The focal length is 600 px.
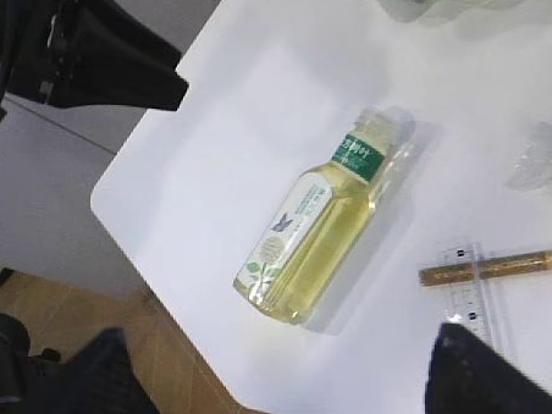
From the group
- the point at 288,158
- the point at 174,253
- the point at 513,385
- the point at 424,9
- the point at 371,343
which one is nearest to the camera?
the point at 513,385

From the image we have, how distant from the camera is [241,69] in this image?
741 mm

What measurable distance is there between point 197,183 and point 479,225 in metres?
0.35

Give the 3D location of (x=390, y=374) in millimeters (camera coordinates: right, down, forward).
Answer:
(93, 136, 486)

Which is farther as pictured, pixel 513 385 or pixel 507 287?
pixel 507 287

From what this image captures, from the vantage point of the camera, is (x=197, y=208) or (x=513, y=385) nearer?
(x=513, y=385)

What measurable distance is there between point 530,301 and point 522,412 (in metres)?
0.39

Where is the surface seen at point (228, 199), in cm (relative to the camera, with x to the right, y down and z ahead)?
(-5.3, -0.8, 67.3)

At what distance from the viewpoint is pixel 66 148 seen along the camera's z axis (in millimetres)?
1274

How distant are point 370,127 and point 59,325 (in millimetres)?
1845

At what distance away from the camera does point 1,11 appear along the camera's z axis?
1.045 feet

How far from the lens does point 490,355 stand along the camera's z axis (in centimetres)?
10.0

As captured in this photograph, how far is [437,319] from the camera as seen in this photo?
0.48 metres

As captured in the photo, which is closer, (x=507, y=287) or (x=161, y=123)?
(x=507, y=287)

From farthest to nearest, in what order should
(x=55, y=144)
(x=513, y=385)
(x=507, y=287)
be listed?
(x=55, y=144) → (x=507, y=287) → (x=513, y=385)

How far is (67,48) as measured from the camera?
33.8cm

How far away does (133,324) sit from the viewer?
1.85 m

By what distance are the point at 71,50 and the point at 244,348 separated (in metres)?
0.34

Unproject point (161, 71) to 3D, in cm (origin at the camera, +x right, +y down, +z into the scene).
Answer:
(-6.9, -8.2, 36.6)

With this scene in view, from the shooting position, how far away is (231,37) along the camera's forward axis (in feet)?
2.54

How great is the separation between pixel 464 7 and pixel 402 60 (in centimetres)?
7.2

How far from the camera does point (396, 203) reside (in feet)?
1.77

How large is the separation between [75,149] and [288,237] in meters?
0.90
